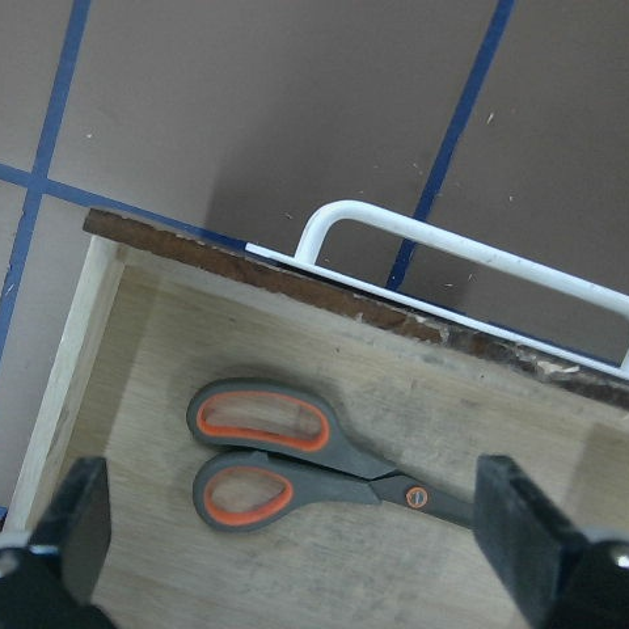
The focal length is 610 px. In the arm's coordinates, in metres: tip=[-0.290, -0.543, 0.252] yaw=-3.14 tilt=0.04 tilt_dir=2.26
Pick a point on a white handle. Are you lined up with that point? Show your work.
White handle: at (579, 291)
Going straight down, the gripper lands at: (270, 323)
Offset right in the picture: about 0.132 m
Offset up in the picture: about 0.020 m
Picture right, in the arm's axes = (cos(yaw), sin(yaw)) = (cos(-3.14), sin(-3.14)) = (-1.000, -0.002)
Picture up, in the arm's axes = (-sin(yaw), cos(yaw)) = (0.002, -1.000)
Move = offset right * picture right + offset up * picture up = 0.132 * (-1.000, -0.002) + 0.020 * (0.002, -1.000) = (-0.132, -0.020) m
New position = tip + move = (-0.290, -0.543) + (-0.132, -0.020) = (-0.422, -0.563) m
Distance to move = sqrt((-0.132)^2 + (-0.020)^2) = 0.134 m
Lined up (within 0.02 m)? 0.134 >= 0.02, so no
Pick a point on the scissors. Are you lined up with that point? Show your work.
Scissors: at (250, 488)
Going straight down, the gripper lands at: (270, 323)
Offset right in the picture: about -0.010 m
Offset up in the picture: about -0.083 m
Picture right, in the arm's axes = (cos(yaw), sin(yaw)) = (cos(-3.14), sin(-3.14)) = (-1.000, -0.002)
Picture up, in the arm's axes = (-sin(yaw), cos(yaw)) = (0.002, -1.000)
Move = offset right * picture right + offset up * picture up = -0.010 * (-1.000, -0.002) + (-0.083) * (0.002, -1.000) = (0.010, 0.083) m
New position = tip + move = (-0.290, -0.543) + (0.010, 0.083) = (-0.280, -0.460) m
Distance to move = sqrt(0.010^2 + 0.083^2) = 0.084 m
Lined up (within 0.02 m)? 0.084 >= 0.02, so no
